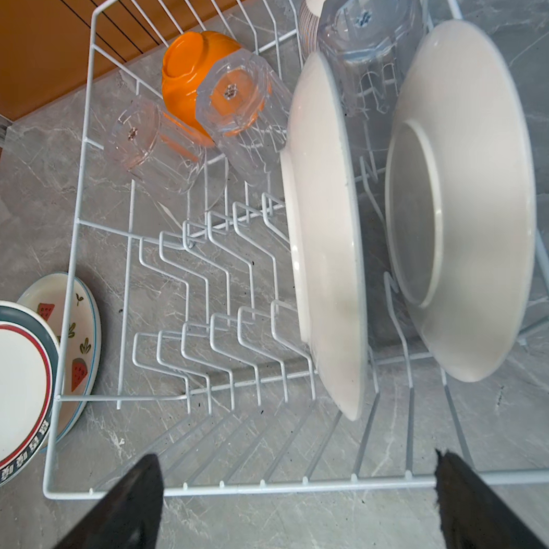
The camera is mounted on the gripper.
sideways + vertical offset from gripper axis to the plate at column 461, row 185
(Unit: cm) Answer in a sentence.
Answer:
Go 6.8 cm right and 5.3 cm up.
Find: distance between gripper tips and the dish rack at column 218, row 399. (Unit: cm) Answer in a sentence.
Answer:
I'd put it at 26.4 cm.
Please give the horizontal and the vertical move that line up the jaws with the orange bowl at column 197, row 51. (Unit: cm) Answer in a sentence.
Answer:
Shift 9.6 cm left and 11.3 cm up.
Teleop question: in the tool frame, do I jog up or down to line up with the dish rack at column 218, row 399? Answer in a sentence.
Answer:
It's down in the gripper's frame.
